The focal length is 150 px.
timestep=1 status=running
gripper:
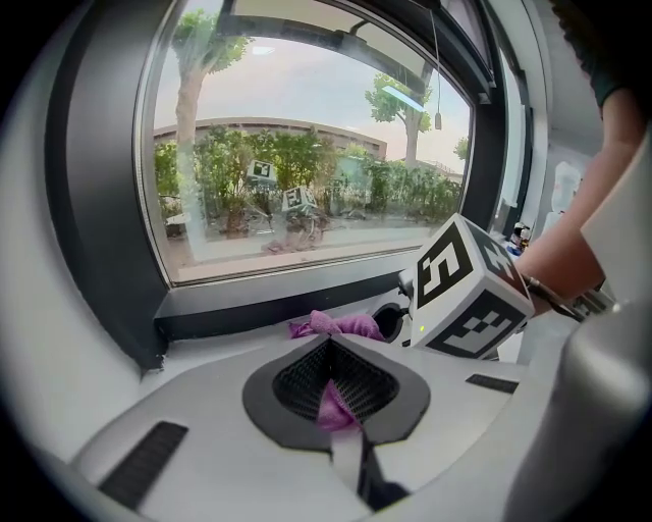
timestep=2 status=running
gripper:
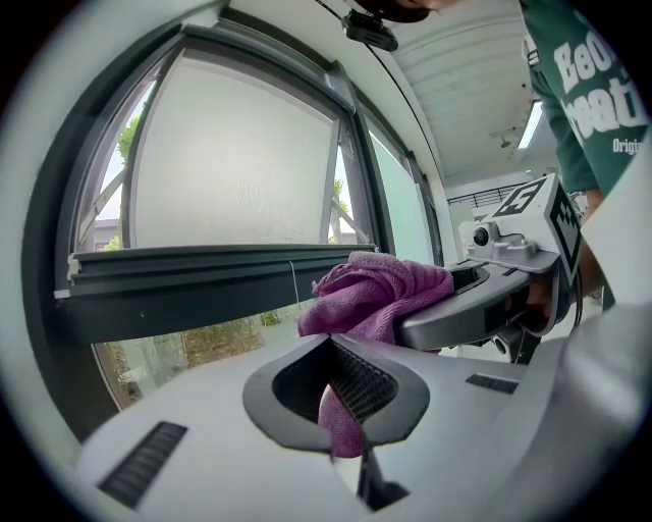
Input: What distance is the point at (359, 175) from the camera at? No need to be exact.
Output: Roughly 61 cm.
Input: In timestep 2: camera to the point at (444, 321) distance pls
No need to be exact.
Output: The depth is 7 cm.
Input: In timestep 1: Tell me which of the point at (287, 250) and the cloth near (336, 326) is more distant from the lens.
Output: The point at (287, 250) is the farther one.
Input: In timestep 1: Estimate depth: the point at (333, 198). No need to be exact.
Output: 29 cm from the camera.
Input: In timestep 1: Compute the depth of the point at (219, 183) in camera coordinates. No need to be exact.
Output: That's 20 cm.
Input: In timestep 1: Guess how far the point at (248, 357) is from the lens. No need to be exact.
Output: 7 cm from the camera.
